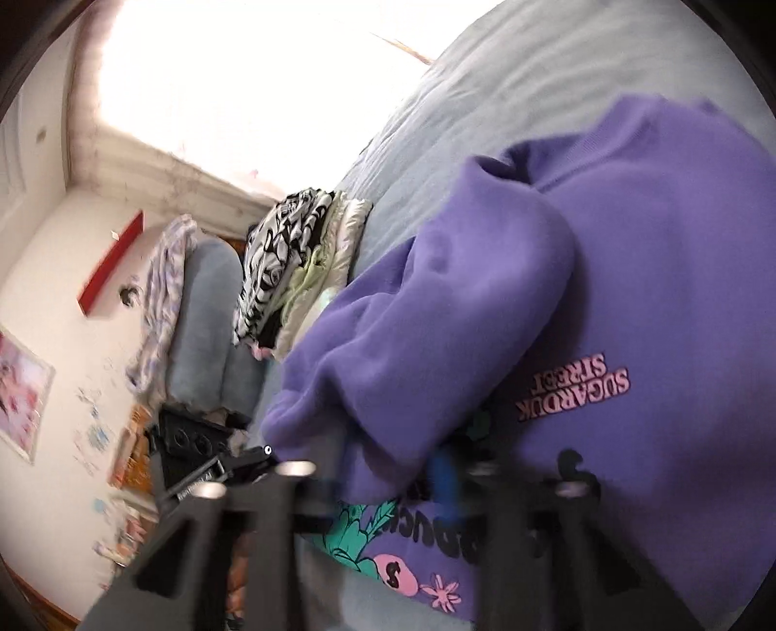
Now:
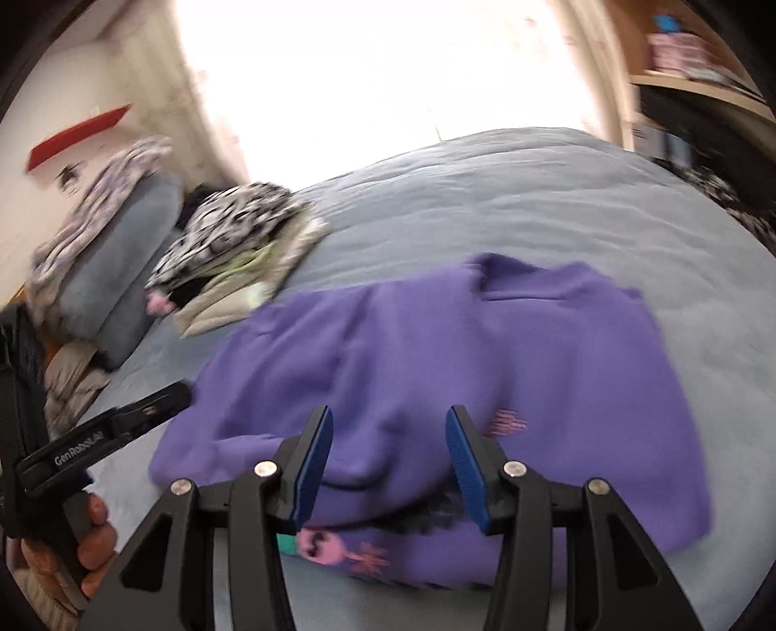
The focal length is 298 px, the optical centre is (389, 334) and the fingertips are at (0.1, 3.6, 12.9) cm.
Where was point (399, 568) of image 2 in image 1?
[471, 606]
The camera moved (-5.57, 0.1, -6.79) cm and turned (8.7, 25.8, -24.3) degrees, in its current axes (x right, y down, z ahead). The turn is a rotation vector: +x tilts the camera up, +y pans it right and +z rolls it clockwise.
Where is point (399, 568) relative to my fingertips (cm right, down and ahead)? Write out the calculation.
In image 1: (471, 606)
Lens distortion: too large to triangulate
Estimated depth: about 12.9 cm
Right of the camera: about 0.6 cm
Down from the camera: about 13.1 cm
Offset = (right, down, depth) - fingertips = (0.6, 13.1, 12.9) - (0.1, 3.6, 12.9) = (0.5, 9.5, 0.0) cm
Between the fingers? no
